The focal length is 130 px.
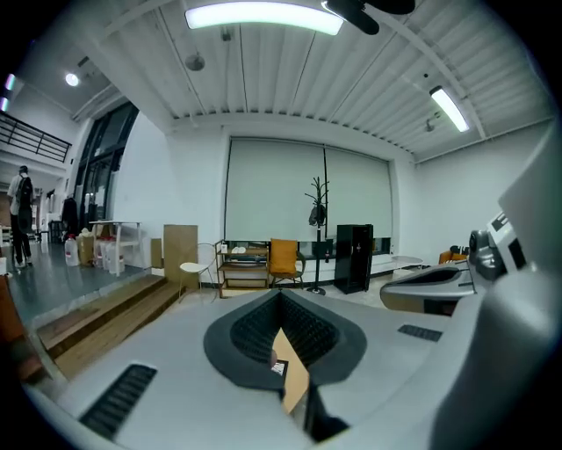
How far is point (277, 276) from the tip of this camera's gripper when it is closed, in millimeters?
1660

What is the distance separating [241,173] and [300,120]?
4.661 feet

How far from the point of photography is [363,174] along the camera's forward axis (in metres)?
2.51

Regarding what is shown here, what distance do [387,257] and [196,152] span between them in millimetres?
4351

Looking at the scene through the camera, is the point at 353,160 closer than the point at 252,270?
No

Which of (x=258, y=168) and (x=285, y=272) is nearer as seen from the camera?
(x=285, y=272)

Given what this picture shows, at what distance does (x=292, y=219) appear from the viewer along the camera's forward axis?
88.53 inches

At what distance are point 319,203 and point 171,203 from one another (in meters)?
2.33

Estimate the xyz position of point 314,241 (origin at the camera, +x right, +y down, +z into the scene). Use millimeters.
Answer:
(620, 307, 2299)

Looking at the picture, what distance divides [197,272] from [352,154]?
350.6 centimetres

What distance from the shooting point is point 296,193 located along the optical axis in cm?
227.0

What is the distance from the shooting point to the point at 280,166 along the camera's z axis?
7.371 ft

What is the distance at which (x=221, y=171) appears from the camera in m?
1.91

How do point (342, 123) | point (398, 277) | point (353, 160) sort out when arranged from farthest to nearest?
point (353, 160), point (342, 123), point (398, 277)

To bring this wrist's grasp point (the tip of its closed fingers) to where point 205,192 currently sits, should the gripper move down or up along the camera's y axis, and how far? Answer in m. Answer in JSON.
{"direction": "up", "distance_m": 0.549}

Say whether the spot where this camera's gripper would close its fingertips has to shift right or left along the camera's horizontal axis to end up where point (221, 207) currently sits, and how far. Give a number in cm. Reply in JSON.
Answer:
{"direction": "left", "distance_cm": 91.0}

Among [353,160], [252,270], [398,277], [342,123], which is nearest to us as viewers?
[252,270]

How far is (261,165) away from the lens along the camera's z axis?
2199 mm

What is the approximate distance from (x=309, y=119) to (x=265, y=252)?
2.43 metres

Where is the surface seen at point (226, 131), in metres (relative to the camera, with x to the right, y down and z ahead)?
(-0.921, -1.618, 1.953)

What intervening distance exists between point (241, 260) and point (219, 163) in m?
1.63

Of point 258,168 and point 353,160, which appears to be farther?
point 353,160

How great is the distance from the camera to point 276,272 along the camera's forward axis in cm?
174.1

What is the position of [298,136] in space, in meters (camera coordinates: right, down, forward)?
(0.343, -1.638, 2.214)

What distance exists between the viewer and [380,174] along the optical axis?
2.60 m

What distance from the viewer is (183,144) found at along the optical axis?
181.4 cm

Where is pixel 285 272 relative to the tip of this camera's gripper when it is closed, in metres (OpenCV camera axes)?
(0.074, 0.620, 1.651)
